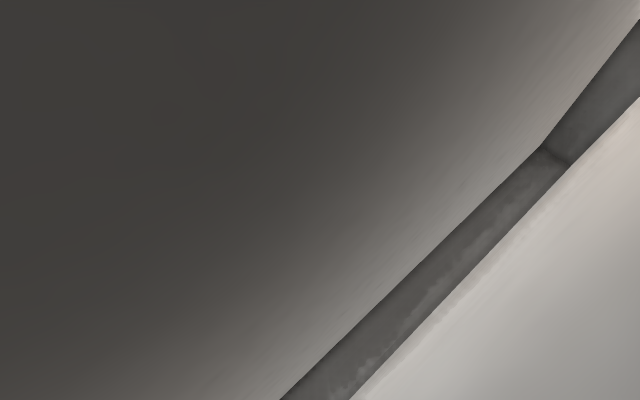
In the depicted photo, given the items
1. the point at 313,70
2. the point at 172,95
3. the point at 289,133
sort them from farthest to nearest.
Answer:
1. the point at 289,133
2. the point at 313,70
3. the point at 172,95

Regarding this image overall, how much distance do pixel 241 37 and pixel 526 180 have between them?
1.736 meters

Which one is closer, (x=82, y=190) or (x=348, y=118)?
(x=82, y=190)

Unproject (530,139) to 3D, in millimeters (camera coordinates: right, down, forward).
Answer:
(744, -214, 1267)

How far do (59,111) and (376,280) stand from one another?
2.957ft

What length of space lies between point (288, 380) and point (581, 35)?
1.116 metres

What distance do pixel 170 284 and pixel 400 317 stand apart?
121.6 centimetres

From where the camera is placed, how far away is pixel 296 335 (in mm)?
716

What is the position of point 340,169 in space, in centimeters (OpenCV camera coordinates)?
(2.0, -2.9, 34.2)

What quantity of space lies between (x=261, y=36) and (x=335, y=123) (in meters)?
0.113

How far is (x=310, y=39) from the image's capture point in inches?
7.92

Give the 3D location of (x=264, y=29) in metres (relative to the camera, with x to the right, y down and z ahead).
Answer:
(-0.027, -0.083, 0.175)

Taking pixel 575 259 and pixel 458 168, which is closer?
pixel 575 259

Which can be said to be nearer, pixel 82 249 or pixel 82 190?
pixel 82 190

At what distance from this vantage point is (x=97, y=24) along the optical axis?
125 mm

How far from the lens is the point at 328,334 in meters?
1.014

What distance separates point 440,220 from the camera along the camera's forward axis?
3.447ft

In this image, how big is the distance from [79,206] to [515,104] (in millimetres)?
748

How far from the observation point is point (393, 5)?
232mm

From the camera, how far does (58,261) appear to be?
0.182 metres

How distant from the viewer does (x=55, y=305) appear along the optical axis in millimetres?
201

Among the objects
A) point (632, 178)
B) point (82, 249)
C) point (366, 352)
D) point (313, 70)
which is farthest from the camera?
point (366, 352)

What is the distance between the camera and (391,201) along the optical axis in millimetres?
543
